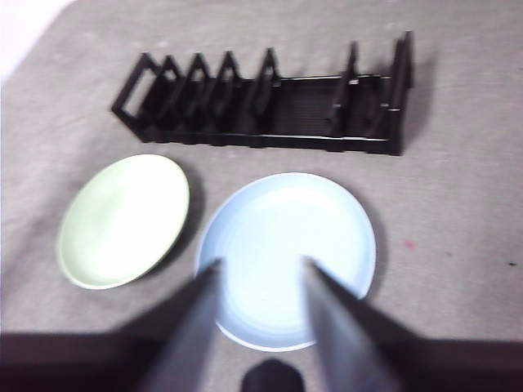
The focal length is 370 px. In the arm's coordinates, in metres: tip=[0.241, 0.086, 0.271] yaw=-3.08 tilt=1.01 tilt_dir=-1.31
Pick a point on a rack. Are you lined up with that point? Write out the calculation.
Rack: at (266, 101)
Going straight down, the gripper lands at: (351, 379)
Offset right in the picture: about -0.071 m
Offset up in the picture: about 0.354 m
Picture right, in the arm's axes = (cos(yaw), sin(yaw)) = (cos(-3.08), sin(-3.08)) = (-0.998, -0.062)
Picture up, in the arm's axes = (-sin(yaw), cos(yaw)) = (0.062, -0.998)
Move = offset right * picture right + offset up * picture up = -0.071 * (-0.998, -0.062) + 0.354 * (0.062, -0.998) = (0.093, -0.349) m
Target = tip + move = (0.241, 0.086) + (0.093, -0.349) = (0.334, -0.263) m
Length of the move = sqrt(0.093^2 + (-0.349)^2) = 0.361 m
Lined up (within 0.02 m)? 0.361 >= 0.02, so no
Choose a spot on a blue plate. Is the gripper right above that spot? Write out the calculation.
Blue plate: at (287, 257)
Going straight down, the gripper lands at: (351, 379)
Offset right in the picture: about -0.055 m
Offset up in the picture: about 0.125 m
Picture right, in the arm's axes = (cos(yaw), sin(yaw)) = (cos(-3.08), sin(-3.08)) = (-0.998, -0.062)
Picture up, in the arm's axes = (-sin(yaw), cos(yaw)) = (0.062, -0.998)
Move = offset right * picture right + offset up * picture up = -0.055 * (-0.998, -0.062) + 0.125 * (0.062, -0.998) = (0.063, -0.121) m
Target = tip + move = (0.241, 0.086) + (0.063, -0.121) = (0.304, -0.035) m
Length of the move = sqrt(0.063^2 + (-0.121)^2) = 0.136 m
Lined up (within 0.02 m)? 0.136 >= 0.02, so no
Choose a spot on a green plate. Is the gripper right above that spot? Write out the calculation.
Green plate: at (124, 220)
Going straight down, the gripper lands at: (351, 379)
Offset right in the picture: about -0.293 m
Offset up in the picture: about 0.215 m
Picture right, in the arm's axes = (cos(yaw), sin(yaw)) = (cos(-3.08), sin(-3.08)) = (-0.998, -0.062)
Picture up, in the arm's axes = (-sin(yaw), cos(yaw)) = (0.062, -0.998)
Move = offset right * picture right + offset up * picture up = -0.293 * (-0.998, -0.062) + 0.215 * (0.062, -0.998) = (0.306, -0.196) m
Target = tip + move = (0.241, 0.086) + (0.306, -0.196) = (0.547, -0.110) m
Length of the move = sqrt(0.306^2 + (-0.196)^2) = 0.363 m
Lined up (within 0.02 m)? 0.363 >= 0.02, so no
